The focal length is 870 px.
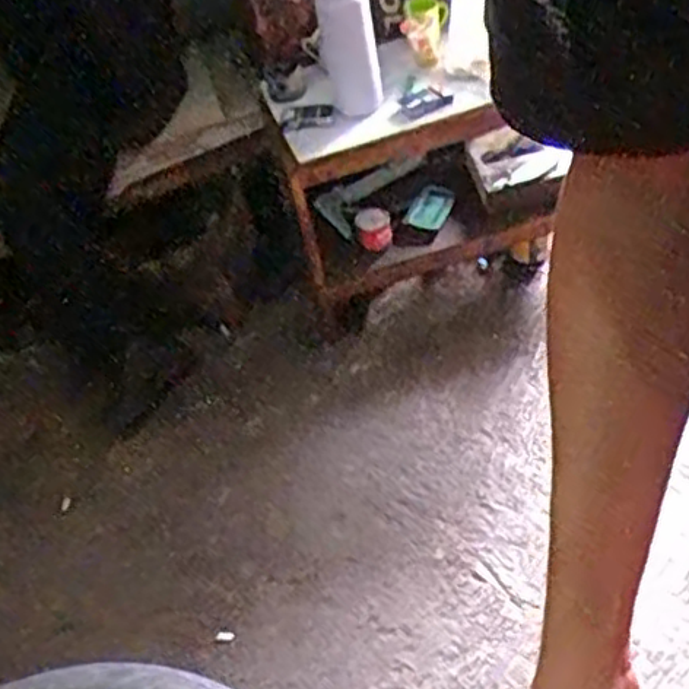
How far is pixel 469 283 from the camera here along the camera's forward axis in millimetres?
1779

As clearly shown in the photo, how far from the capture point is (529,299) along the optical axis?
1757 millimetres

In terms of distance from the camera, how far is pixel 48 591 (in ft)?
5.205

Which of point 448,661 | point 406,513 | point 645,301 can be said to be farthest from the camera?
point 406,513

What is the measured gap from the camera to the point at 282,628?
1.414 metres

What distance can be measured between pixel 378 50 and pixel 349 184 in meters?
0.251

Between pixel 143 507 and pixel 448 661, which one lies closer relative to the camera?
pixel 448 661

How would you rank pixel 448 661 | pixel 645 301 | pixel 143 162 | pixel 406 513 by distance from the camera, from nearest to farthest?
1. pixel 645 301
2. pixel 448 661
3. pixel 406 513
4. pixel 143 162

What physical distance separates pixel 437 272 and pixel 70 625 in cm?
94.9

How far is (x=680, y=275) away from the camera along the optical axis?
0.464m

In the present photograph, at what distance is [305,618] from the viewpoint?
1.412 meters

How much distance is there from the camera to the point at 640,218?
468 mm

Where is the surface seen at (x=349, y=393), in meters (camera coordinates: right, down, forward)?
(0.010, 0.094, 1.678)

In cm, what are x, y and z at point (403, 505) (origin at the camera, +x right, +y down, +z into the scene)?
(10.3, 28.1, 151.0)

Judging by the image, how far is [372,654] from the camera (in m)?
1.354

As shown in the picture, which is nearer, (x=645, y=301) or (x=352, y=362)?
(x=645, y=301)

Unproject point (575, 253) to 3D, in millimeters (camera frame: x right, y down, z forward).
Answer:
(127, -50, 476)

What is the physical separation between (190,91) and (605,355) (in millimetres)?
1370

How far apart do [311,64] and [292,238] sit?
12.59 inches

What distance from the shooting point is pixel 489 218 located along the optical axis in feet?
5.855

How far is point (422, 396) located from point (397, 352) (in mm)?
113

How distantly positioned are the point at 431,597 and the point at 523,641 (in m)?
0.162

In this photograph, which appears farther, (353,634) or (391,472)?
(391,472)
